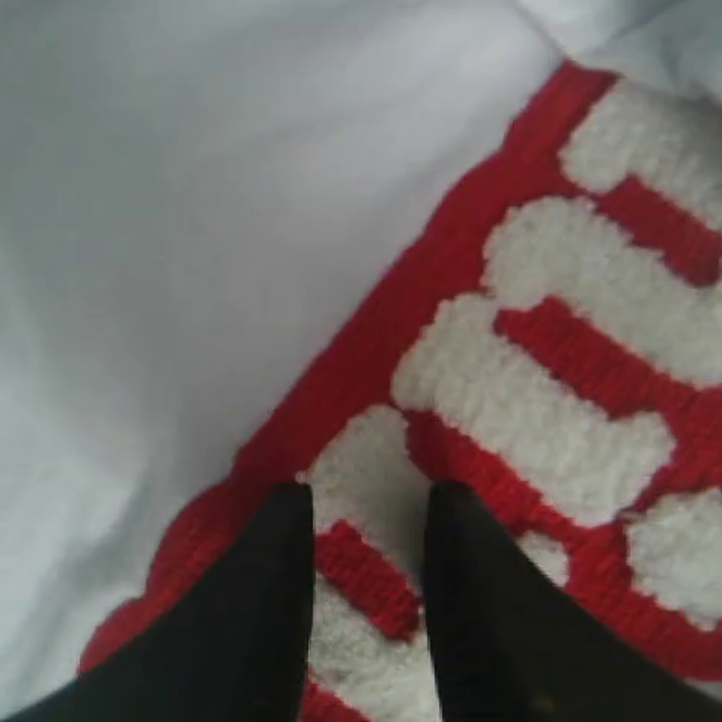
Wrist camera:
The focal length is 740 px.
fingertips to the lettering seen at column 551, row 420, full move in tool frame pls
[millimetres] Leave out the unit. Use signs: + is right and down and forward. Answer: (29, -19, 0)
